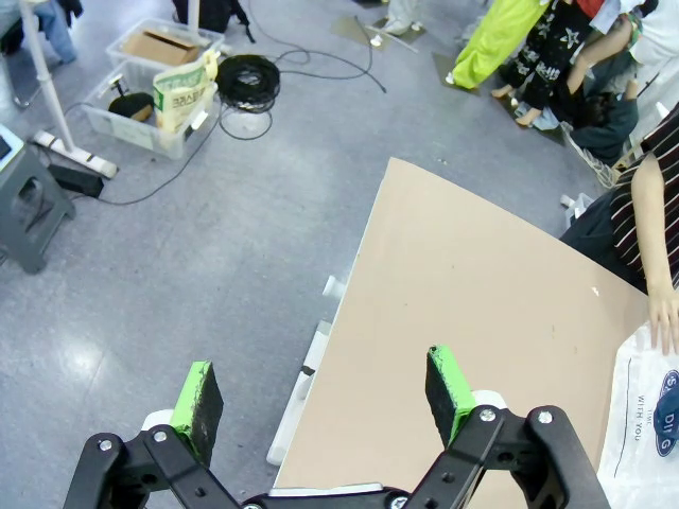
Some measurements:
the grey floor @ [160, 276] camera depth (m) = 1.346
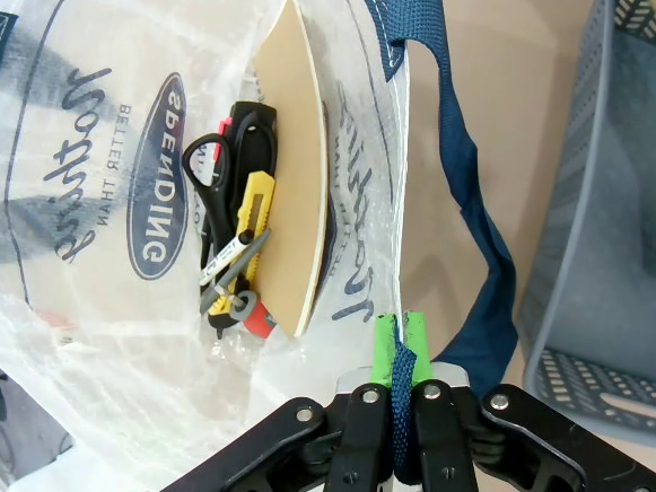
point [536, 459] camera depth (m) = 0.080
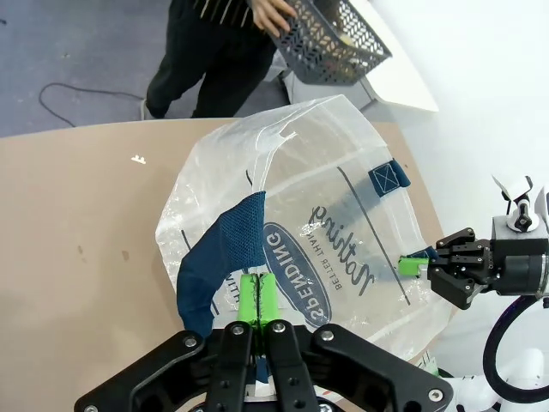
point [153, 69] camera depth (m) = 1.529
